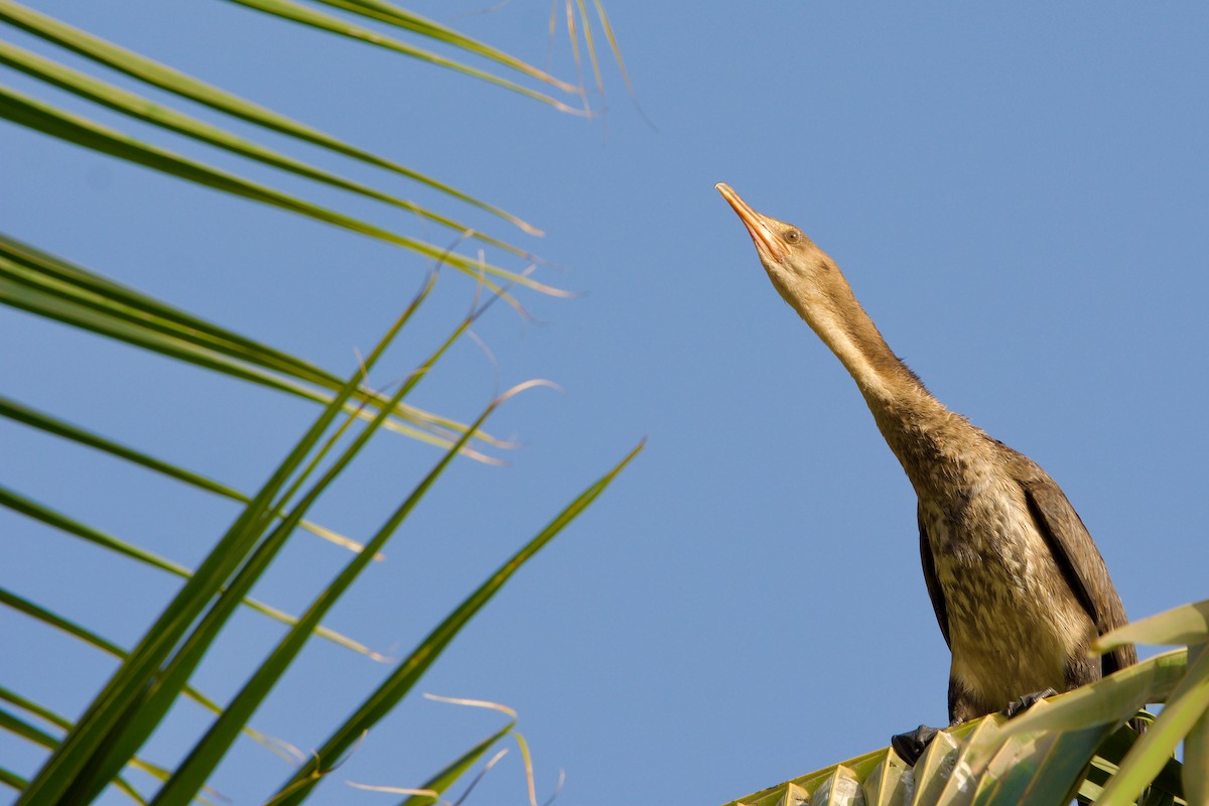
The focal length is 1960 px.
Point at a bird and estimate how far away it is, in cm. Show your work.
Position in the image: (962, 511)
Opposite edges: (720, 182), (1069, 685)
Apparent size = √((1069 - 720)² + (685 - 182)²) = 612 px
True size ≈ 44.0 cm
Distance = focal length · true size / apparent size = 1960 · 44.0 / 612 = 140.9 cm
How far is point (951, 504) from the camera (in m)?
1.416
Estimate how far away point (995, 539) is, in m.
1.384
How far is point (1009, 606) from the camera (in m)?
1.375
